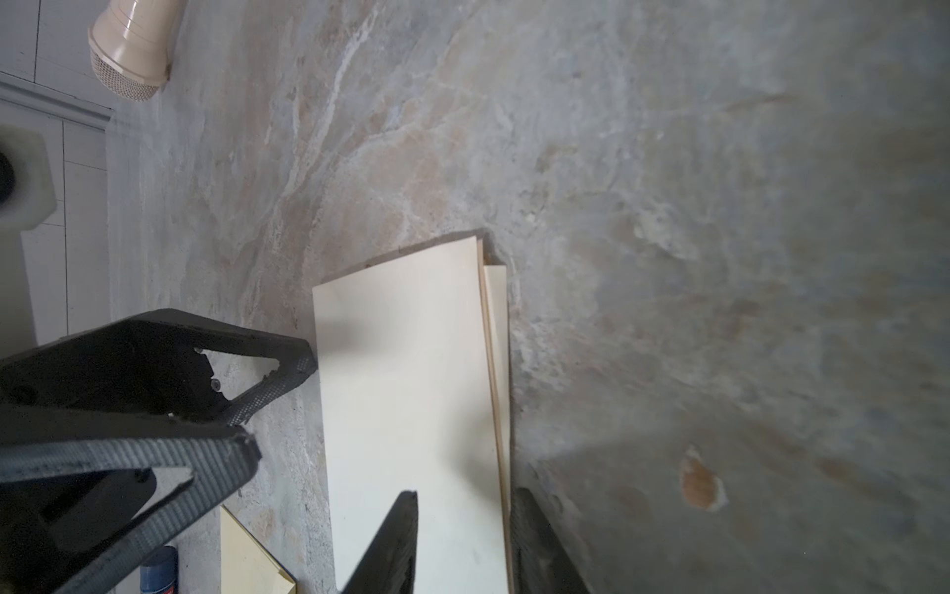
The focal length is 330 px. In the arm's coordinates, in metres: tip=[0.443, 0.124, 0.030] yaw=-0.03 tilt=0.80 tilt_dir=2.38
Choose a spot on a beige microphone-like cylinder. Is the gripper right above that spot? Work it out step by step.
Beige microphone-like cylinder: pixel (131, 52)
Going straight down, the gripper lands at: (479, 493)
Gap right in the picture ≈ -0.318 m
Gap up in the picture ≈ 0.266 m
Picture right, in the arm's axes = (cos(yaw), sin(yaw)) = (cos(-0.03), sin(-0.03)) = (1.000, -0.030)
Picture up, in the arm's axes = (-sin(yaw), cos(yaw)) = (0.030, 1.000)
Move = gap right · picture right + gap up · picture up = -0.318 · (1.000, -0.030) + 0.266 · (0.030, 1.000) = (-0.310, 0.276) m
Target = tip + move = (0.443, 0.124) + (-0.310, 0.276) = (0.133, 0.400) m
Length of the move = √((-0.310)² + 0.276²) = 0.415 m
Lined up (within 0.02 m)? 0.415 ≥ 0.02, so no
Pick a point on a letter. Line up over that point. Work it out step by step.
Letter: pixel (406, 385)
Going straight down, the gripper lands at: (479, 493)
Gap right in the picture ≈ -0.031 m
Gap up in the picture ≈ 0.028 m
Picture right, in the arm's axes = (cos(yaw), sin(yaw)) = (cos(-0.03), sin(-0.03)) = (1.000, -0.030)
Picture up, in the arm's axes = (-sin(yaw), cos(yaw)) = (0.030, 1.000)
Move = gap right · picture right + gap up · picture up = -0.031 · (1.000, -0.030) + 0.028 · (0.030, 1.000) = (-0.030, 0.029) m
Target = tip + move = (0.443, 0.124) + (-0.030, 0.029) = (0.413, 0.153) m
Length of the move = √((-0.030)² + 0.029²) = 0.042 m
Lined up before the move (within 0.02 m)? 0.042 ≥ 0.02, so no
